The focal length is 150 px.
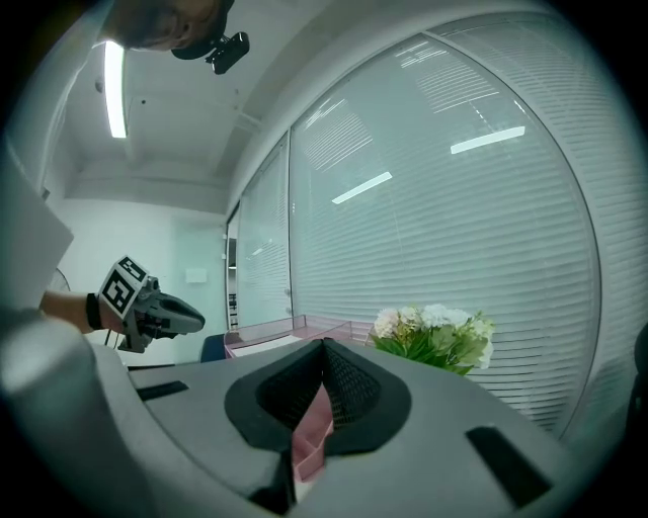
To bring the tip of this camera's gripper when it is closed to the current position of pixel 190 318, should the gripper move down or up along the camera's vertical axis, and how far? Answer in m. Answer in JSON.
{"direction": "down", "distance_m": 0.057}

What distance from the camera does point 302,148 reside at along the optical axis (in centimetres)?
85.6

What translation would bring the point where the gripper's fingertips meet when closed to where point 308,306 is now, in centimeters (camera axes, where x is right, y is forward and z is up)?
(-6.5, 56.4, -16.4)

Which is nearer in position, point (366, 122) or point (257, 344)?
point (257, 344)

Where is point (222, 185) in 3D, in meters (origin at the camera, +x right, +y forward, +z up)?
(-2.070, 2.596, 1.475)

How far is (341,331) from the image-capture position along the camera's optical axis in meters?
0.41

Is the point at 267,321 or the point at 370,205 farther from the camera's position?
the point at 267,321

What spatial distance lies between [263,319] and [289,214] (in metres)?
0.74

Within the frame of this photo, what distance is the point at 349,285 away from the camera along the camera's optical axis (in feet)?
1.72

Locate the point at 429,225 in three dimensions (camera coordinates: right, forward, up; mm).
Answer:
(281, 356, 88)

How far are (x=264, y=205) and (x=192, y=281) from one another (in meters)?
1.85

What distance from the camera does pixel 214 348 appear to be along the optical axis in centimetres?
93.0

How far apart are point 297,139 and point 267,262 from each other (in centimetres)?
91.6

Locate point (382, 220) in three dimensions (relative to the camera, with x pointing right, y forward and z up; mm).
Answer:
(183, 459, 121)

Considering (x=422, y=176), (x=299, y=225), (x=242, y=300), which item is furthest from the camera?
(x=242, y=300)

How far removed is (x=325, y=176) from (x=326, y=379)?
0.75 meters

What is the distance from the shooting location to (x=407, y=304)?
1.242 ft

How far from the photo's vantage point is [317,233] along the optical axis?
67.2cm

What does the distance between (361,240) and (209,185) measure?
333.7 centimetres

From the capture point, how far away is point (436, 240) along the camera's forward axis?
0.34 meters

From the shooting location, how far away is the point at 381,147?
1.541ft

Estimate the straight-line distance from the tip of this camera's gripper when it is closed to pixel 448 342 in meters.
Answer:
0.23

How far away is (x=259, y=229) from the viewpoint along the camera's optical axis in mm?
1198

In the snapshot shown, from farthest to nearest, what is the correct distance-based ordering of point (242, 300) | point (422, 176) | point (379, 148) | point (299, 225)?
1. point (242, 300)
2. point (299, 225)
3. point (379, 148)
4. point (422, 176)

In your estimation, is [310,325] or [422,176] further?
[310,325]

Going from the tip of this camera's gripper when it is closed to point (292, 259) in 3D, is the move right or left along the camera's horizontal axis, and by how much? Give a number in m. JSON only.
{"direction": "left", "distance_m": 0.162}

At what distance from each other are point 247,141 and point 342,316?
3117 millimetres
